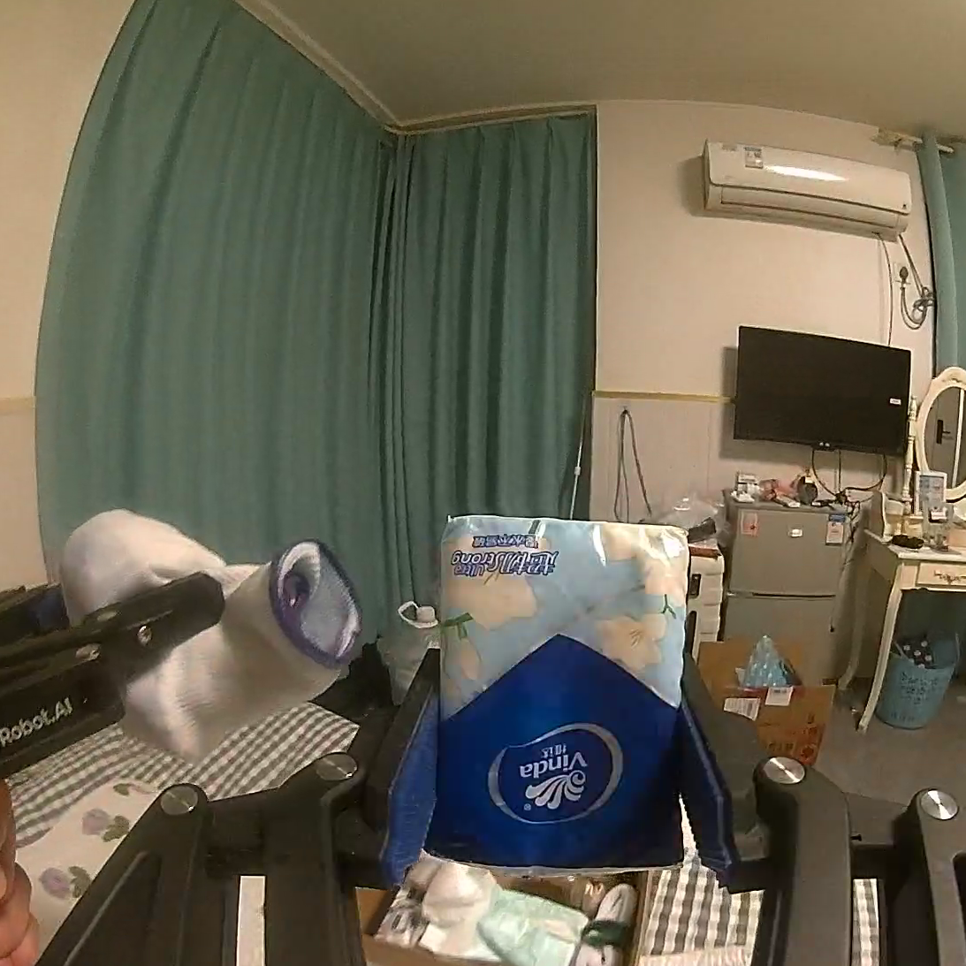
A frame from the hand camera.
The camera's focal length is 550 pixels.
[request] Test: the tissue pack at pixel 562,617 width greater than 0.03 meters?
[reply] Yep
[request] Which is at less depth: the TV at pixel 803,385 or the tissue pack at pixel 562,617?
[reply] tissue pack
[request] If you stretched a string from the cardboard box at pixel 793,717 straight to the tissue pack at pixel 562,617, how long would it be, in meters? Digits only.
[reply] 1.62
